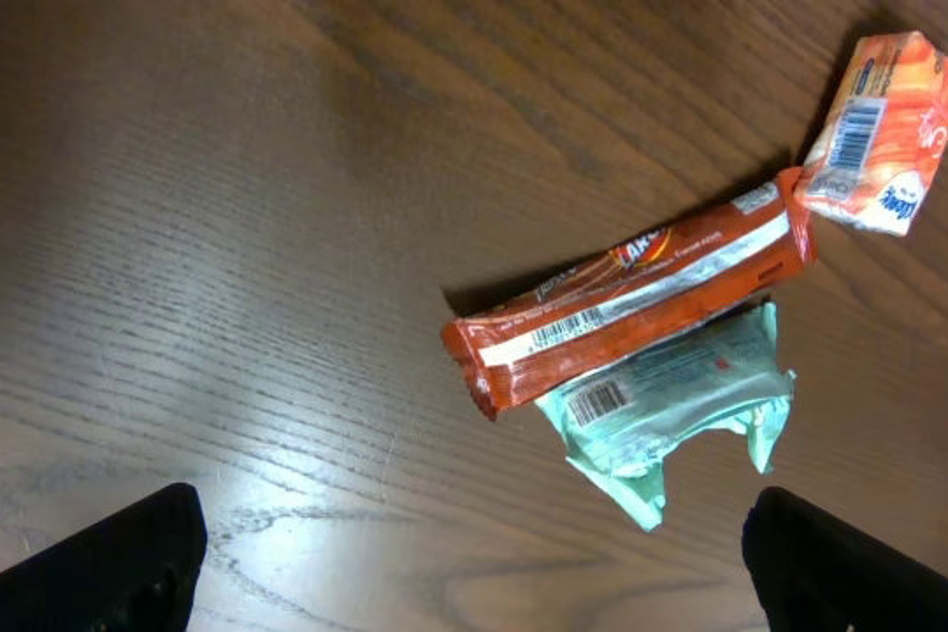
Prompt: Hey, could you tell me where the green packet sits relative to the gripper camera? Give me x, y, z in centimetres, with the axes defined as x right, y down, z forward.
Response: (9.9, 2.8, 24.4)

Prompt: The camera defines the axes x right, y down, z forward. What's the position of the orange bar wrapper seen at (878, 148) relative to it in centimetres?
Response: (16.6, -6.9, 23.1)

